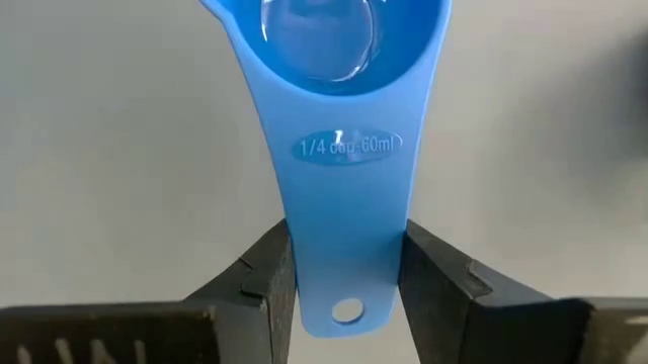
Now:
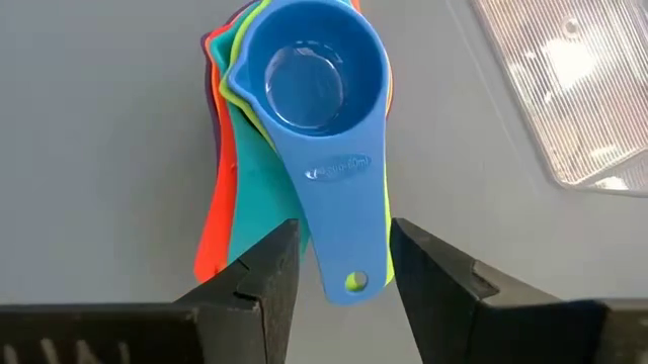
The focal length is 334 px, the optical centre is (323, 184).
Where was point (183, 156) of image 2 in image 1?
[608, 70]
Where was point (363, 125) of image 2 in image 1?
moved
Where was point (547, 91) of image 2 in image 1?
out of view
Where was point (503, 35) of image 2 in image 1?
out of view
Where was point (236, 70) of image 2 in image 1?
out of view
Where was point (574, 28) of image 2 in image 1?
out of view
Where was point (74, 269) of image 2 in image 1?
[461, 146]
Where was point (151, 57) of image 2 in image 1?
out of view
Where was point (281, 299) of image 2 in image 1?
on the gripper
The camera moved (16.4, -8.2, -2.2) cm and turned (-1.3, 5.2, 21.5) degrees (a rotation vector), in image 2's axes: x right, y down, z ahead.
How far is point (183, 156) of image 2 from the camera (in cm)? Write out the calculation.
Match in image 1: (608, 70)
Lens distortion: small
With the camera's turn undone = (608, 70) rotated by (1.3, -5.2, -21.5) degrees = (505, -17)
Disparity in x = 505 - 183 = 322 px
Pixels from centre = 505 - 323 = 182 px
Depth = (focal length * move right - pixels from centre * move ahead) / disparity = (334 * 16.4 - 182 * (-2.2)) / 322 = (5477.6 - (-400.4)) / 322 = 5878 / 322 = 18.3 cm
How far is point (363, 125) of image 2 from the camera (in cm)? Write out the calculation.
Match in image 1: it moved, so can't triangulate
Estimated depth: about 11.7 cm
